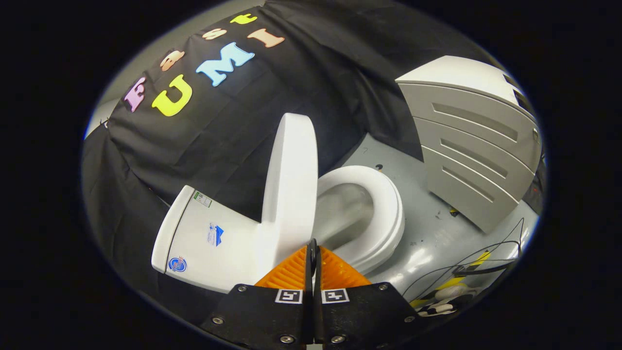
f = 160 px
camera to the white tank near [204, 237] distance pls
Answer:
0.332 m
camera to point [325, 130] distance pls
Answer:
1.103 m
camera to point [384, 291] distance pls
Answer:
0.058 m
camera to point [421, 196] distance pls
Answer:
0.650 m
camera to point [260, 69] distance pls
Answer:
0.765 m
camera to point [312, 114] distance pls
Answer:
1.023 m
